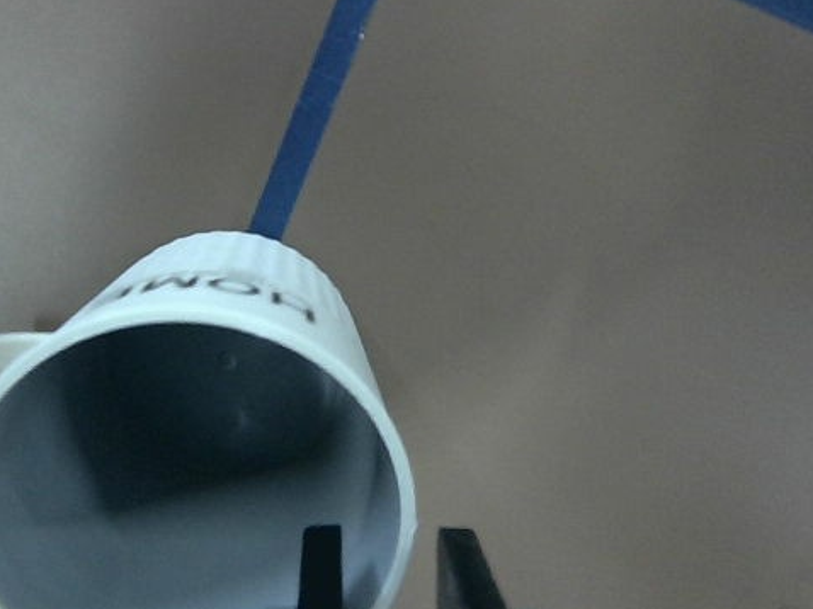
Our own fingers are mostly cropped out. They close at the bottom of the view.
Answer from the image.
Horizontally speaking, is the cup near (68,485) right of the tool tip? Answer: No.
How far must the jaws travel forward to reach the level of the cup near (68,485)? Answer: Estimated 2.7 cm.
